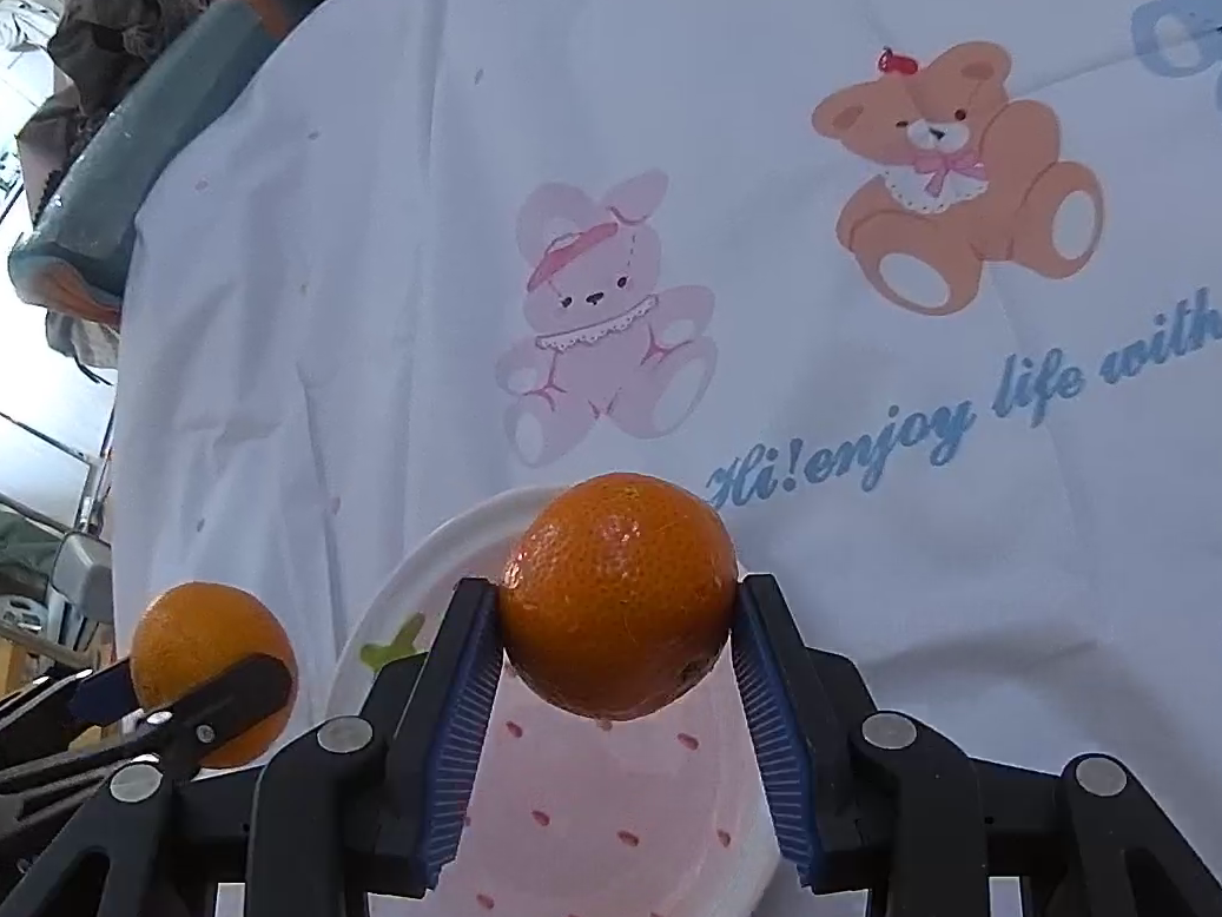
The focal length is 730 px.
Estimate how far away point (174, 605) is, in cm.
19.8
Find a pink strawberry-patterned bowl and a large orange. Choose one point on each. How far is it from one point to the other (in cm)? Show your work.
Pink strawberry-patterned bowl: pixel (616, 855), depth ≈ 21.3 cm
Large orange: pixel (622, 578), depth ≈ 11.1 cm
Offset in the image plane ≈ 12.3 cm
Depth offset = 21.3 - 11.1 = 10.2 cm
Total distance = √(offset in the image plane² + depth offset²) = √(12.3² + 10.2²) = 16.0 cm
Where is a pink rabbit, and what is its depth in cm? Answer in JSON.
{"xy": [616, 344], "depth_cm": 31.3}
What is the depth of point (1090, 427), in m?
0.185
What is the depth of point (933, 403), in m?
0.219
